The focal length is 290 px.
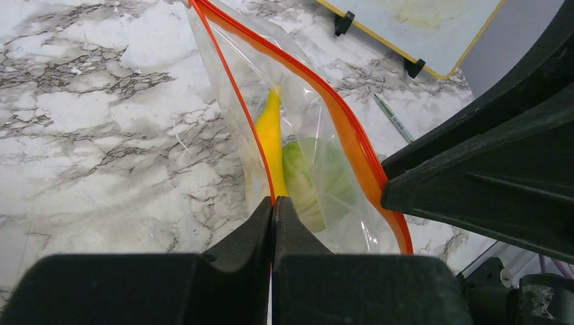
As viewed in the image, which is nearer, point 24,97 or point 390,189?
point 390,189

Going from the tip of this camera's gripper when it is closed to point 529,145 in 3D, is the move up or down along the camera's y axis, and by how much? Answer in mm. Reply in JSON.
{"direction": "up", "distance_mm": 26}

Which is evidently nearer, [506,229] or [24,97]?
[506,229]

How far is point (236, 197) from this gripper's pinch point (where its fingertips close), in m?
0.185

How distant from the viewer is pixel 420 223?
1.432 feet

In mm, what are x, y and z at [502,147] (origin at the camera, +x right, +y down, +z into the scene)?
(80, -7, 109)

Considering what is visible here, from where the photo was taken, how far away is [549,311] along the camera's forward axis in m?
0.322

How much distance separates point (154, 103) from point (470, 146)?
0.982ft

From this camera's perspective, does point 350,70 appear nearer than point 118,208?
No

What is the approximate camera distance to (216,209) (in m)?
0.313

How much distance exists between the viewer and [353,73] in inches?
17.89

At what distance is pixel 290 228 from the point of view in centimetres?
9.9

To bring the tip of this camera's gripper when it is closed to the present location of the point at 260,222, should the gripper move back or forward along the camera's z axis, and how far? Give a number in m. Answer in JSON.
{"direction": "back", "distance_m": 0.044}

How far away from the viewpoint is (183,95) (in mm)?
328

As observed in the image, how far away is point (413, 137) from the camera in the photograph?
1.567 feet

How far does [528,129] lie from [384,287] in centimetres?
10.7

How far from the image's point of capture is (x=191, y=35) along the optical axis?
35.3 cm

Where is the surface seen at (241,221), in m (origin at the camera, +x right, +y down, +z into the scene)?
(-0.053, 0.060, 0.321)

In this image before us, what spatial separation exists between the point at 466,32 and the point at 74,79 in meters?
0.552

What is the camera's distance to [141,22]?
329 mm

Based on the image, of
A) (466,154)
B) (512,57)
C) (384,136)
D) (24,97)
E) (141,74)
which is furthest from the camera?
(512,57)

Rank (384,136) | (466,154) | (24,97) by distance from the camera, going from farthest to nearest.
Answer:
(384,136), (24,97), (466,154)

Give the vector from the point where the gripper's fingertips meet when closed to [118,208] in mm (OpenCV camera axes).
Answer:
(-154, 21, 125)

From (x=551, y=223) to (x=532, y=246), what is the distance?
11mm

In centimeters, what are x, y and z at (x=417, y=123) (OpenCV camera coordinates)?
(21.5, -7.2, 49.1)

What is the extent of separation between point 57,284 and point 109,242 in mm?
276

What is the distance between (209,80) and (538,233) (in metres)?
0.322
